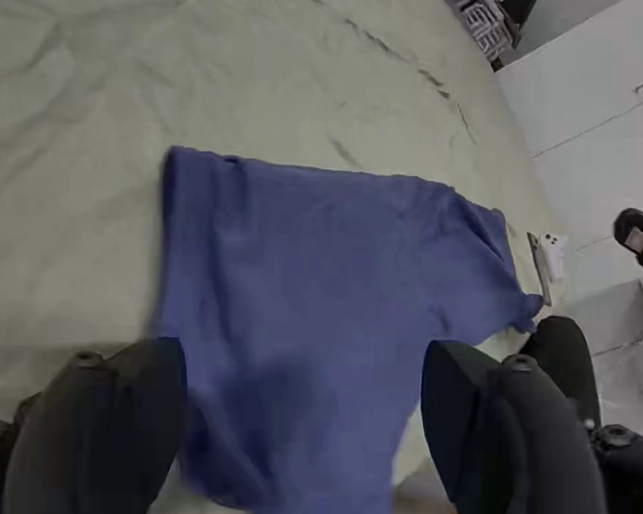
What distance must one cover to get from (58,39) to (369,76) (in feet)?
1.12

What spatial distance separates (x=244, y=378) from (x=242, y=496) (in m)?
0.06

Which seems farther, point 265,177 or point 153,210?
point 265,177

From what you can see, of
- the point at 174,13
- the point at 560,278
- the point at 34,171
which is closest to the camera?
the point at 34,171

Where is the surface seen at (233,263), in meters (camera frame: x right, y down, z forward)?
(-0.045, 0.004, 0.196)

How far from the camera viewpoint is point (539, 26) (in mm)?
1919

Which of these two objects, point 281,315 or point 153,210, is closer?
point 153,210

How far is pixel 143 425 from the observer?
83 mm

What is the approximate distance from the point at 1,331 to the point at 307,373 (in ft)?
0.49

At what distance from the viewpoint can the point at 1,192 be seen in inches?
4.77

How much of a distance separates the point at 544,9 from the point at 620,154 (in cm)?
134.9

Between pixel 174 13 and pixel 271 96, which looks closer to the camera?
pixel 174 13

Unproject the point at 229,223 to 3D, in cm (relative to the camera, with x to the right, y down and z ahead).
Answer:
(-4.9, -1.7, 20.0)

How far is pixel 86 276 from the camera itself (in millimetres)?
146

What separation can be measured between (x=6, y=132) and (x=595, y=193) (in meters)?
1.77

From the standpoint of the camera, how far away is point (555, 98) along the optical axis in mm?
1407

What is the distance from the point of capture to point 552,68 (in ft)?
4.58

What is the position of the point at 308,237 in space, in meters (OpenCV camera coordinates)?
(-0.008, -0.012, 0.242)

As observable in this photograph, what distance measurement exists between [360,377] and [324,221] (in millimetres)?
104

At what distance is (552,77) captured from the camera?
4.606ft

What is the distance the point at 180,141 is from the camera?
0.651ft

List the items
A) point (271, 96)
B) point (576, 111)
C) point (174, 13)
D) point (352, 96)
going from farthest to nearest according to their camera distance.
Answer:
point (576, 111) > point (352, 96) > point (271, 96) > point (174, 13)

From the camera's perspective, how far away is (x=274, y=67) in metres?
0.28
